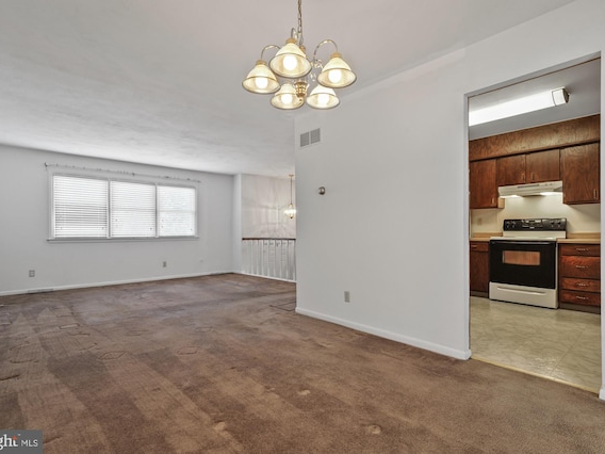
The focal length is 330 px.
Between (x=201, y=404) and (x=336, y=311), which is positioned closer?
(x=201, y=404)

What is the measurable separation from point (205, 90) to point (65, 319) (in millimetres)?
3331

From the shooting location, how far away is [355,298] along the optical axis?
3.70m

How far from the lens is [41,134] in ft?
17.1

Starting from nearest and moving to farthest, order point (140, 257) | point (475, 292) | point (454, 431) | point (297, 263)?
point (454, 431)
point (297, 263)
point (475, 292)
point (140, 257)

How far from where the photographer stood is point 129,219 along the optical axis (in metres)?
7.24

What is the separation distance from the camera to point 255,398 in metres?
2.19

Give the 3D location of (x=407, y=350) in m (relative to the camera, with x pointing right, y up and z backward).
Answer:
(0.96, -1.12, -3.02)

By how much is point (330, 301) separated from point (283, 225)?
5.96m

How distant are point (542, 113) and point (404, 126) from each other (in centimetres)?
225

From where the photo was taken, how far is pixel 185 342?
3.32m

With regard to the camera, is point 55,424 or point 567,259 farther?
point 567,259

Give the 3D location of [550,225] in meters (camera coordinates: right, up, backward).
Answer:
(3.73, 0.02, -4.95)

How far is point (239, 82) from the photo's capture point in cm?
345

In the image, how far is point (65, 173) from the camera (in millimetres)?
6422

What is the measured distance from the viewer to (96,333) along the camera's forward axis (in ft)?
12.1

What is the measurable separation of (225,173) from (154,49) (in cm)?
590

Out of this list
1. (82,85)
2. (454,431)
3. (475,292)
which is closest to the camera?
(454,431)

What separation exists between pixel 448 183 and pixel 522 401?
169cm

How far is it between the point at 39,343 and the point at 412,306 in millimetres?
3651

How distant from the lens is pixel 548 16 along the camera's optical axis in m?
2.31

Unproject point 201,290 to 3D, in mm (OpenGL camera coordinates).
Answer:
(-1870, -1183, -6267)
